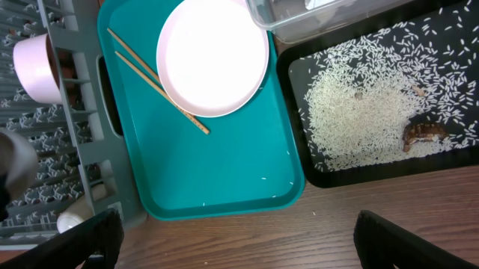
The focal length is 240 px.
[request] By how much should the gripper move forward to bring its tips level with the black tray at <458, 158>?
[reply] about 17.2cm
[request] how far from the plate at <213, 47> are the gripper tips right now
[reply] about 33.1cm
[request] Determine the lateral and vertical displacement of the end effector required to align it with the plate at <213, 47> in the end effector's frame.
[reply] 3.9cm to the left and 3.7cm up
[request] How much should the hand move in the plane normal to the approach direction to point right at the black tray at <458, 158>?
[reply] 25.5cm to the right and 7.0cm down
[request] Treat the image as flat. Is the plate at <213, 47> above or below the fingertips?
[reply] above
